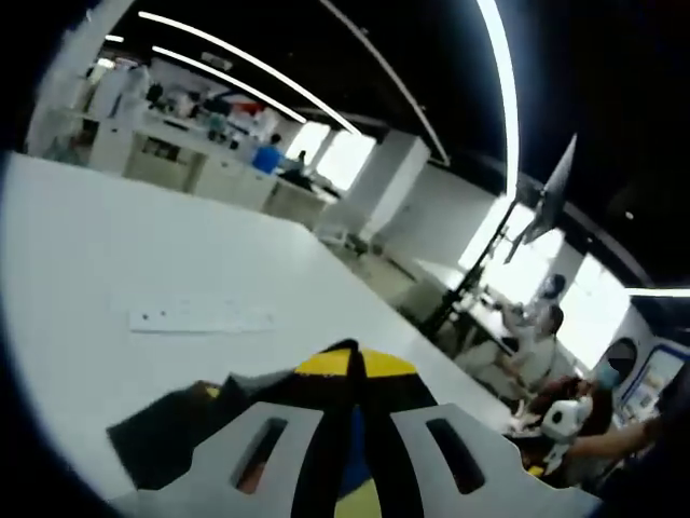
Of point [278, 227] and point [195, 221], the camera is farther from point [278, 227].
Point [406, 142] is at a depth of 3.97 metres.
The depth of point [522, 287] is 3.34 metres.
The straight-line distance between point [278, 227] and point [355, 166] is 4.73 metres.
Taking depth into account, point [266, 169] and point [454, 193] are 3.68 metres apart.
